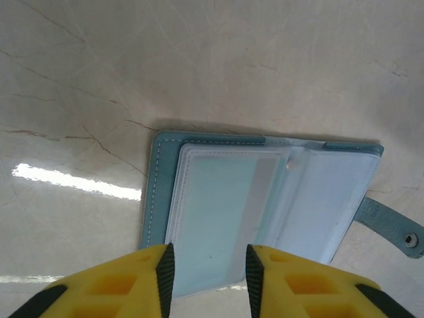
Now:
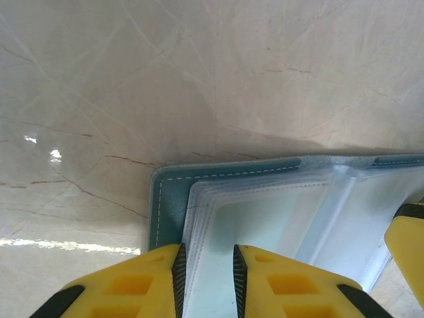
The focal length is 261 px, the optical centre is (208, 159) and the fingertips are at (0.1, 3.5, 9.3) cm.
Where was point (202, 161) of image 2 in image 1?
[195, 130]
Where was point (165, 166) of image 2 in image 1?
[166, 131]
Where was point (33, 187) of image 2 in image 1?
[65, 141]
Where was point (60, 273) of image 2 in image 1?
[72, 225]
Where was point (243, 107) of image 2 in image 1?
[228, 91]
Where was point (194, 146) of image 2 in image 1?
[191, 119]
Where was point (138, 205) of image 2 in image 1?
[143, 164]
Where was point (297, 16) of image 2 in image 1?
[266, 28]
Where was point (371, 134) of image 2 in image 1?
[321, 123]
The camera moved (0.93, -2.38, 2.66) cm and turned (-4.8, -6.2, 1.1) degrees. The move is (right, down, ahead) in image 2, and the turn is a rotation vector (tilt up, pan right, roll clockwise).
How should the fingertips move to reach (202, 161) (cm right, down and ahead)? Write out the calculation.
Match in image 1: (195, 130)
Lens distortion: small
Corrected for the turn = (195, 130) rotated by (4.8, 6.2, -1.1) degrees = (223, 108)
Parallax in y = 108 - 161 = -53 px
Pixels from centre = 108 - 159 = -51 px
Depth = (focal length * move down - pixels from centre * move ahead) / parallax = (261 * (-2.38) - (-51) * 2.66) / (-53) = (-621.18 - (-135.66)) / (-53) = -485.52 / (-53) = 9.2 cm
Right of the camera = (x - centre x) * depth / focal length = (202 - 208) * 9.2 / 261 = -0.2 cm
Down from the camera = (y - centre y) * depth / focal length = (161 - 159) * 9.2 / 261 = 0.1 cm
Offset = (right, down, depth) - fingertips = (-0.2, 0.1, 9.2) - (0.1, 3.5, 9.3) = (-0.3, -3.4, -0.1) cm
Is that point where the fingertips would close? no
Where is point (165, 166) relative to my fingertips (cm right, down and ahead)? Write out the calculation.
Match in image 1: (166, 131)
Lens distortion: small
Corrected for the turn = (166, 131) rotated by (4.8, 6.2, -1.1) degrees = (194, 110)
Parallax in y = 110 - 166 = -56 px
Pixels from centre = 110 - 159 = -49 px
Depth = (focal length * move down - pixels from centre * move ahead) / parallax = (261 * (-2.38) - (-49) * 2.66) / (-56) = (-621.18 - (-130.34)) / (-56) = -490.84 / (-56) = 8.8 cm
Right of the camera = (x - centre x) * depth / focal length = (165 - 208) * 8.8 / 261 = -1.4 cm
Down from the camera = (y - centre y) * depth / focal length = (166 - 159) * 8.8 / 261 = 0.2 cm
Offset = (right, down, depth) - fingertips = (-1.4, 0.2, 8.8) - (0.1, 3.5, 9.3) = (-1.5, -3.3, -0.5) cm
Is that point where the fingertips would close? no
